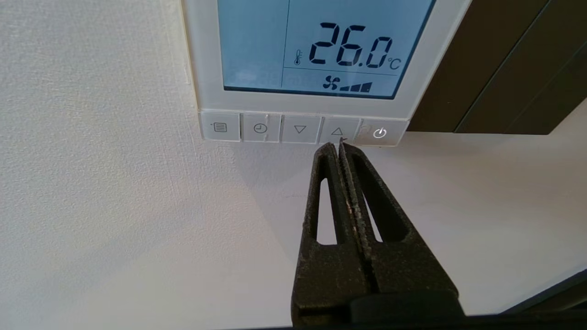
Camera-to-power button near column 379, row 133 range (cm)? Approx. 11.5cm
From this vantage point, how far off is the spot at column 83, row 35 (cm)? Approx. 10.1cm
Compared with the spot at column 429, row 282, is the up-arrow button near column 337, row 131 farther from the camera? Yes
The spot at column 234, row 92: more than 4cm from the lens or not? Yes
